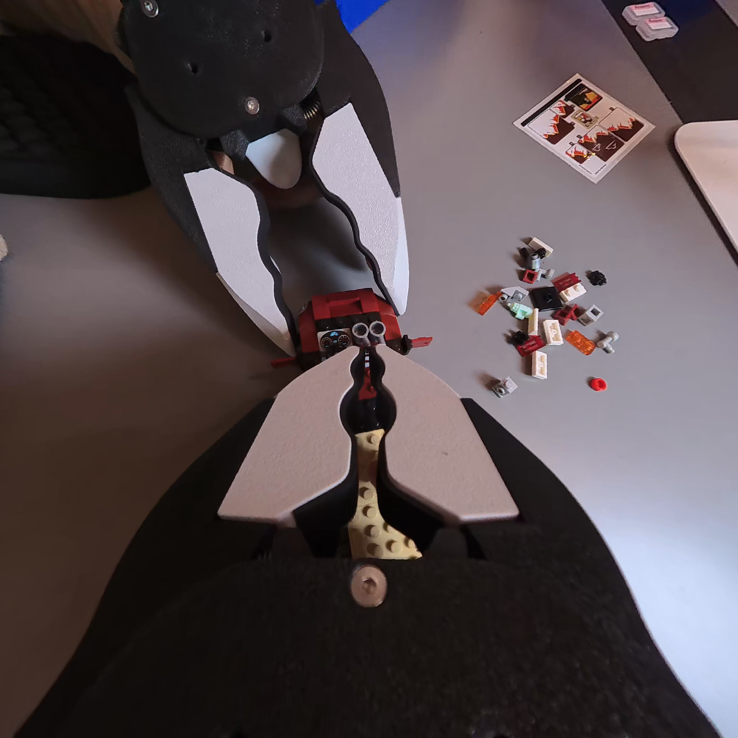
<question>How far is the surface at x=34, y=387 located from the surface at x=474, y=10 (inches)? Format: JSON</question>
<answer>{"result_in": 18.8}</answer>
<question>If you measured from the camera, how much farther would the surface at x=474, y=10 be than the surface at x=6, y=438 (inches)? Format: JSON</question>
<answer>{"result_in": 5.5}</answer>
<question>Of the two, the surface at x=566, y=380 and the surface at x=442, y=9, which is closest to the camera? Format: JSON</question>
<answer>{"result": "surface at x=566, y=380"}</answer>
